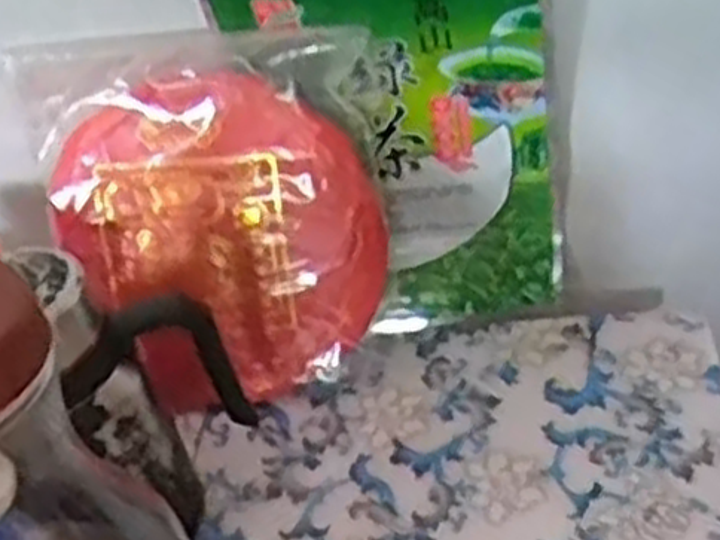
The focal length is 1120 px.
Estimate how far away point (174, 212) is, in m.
0.598
